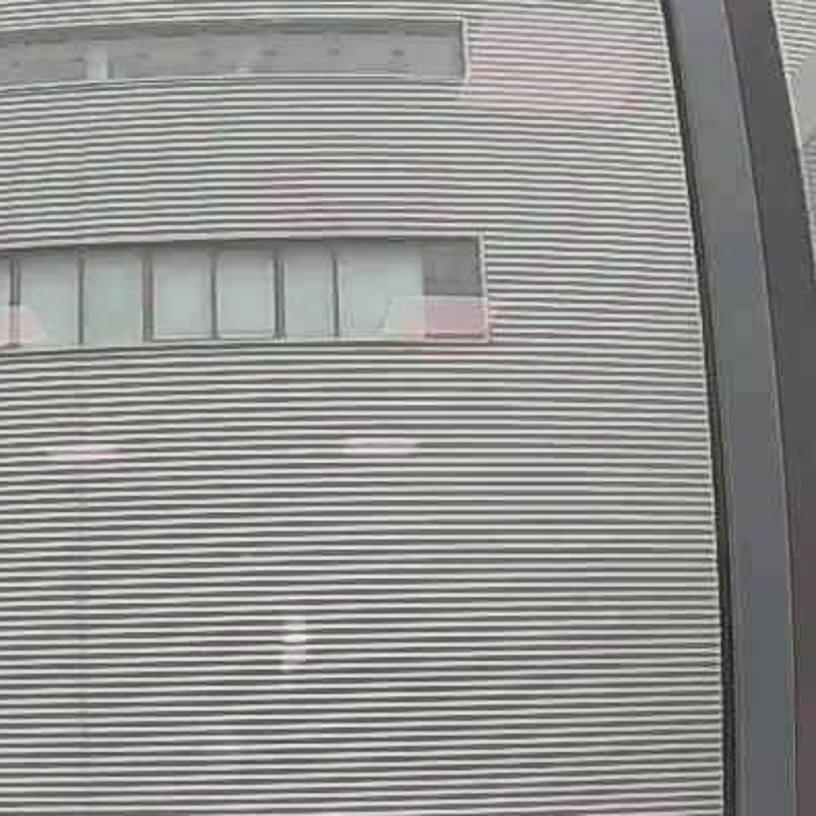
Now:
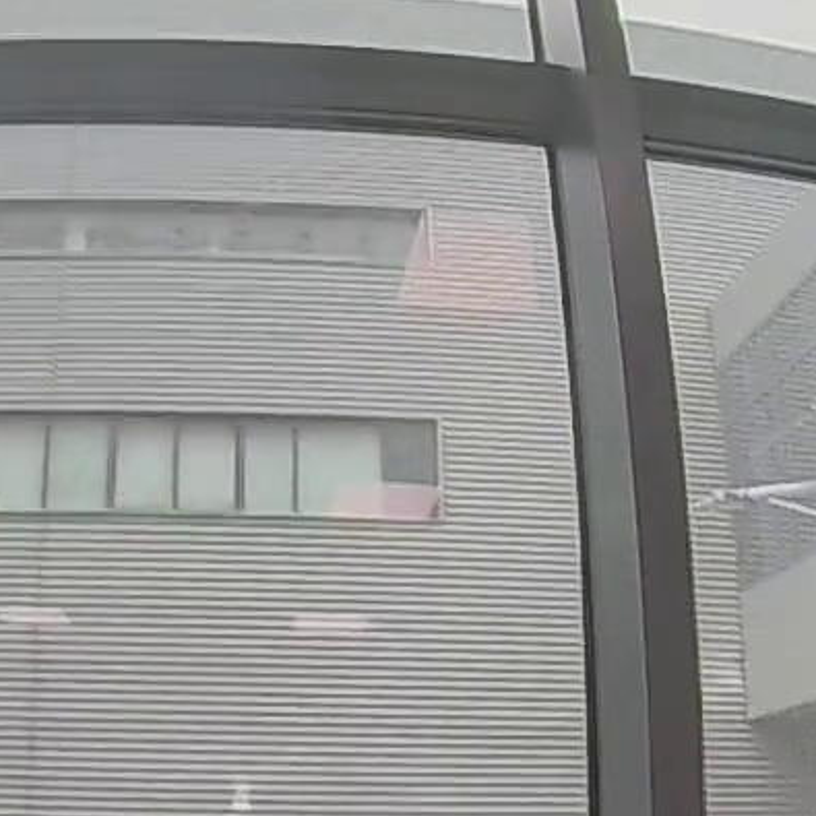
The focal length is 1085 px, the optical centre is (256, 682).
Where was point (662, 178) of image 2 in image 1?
out of view
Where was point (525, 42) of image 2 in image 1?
out of view
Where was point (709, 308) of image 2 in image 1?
out of view
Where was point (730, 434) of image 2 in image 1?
out of view
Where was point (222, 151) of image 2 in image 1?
out of view
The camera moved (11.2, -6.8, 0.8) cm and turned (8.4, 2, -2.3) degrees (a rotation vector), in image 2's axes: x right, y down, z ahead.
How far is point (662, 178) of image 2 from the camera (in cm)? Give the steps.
Match in image 1: out of view, so can't triangulate
Estimated depth: about 130.8 cm
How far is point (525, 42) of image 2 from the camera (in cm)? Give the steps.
Match in image 1: out of view, so can't triangulate
Estimated depth: about 135.7 cm
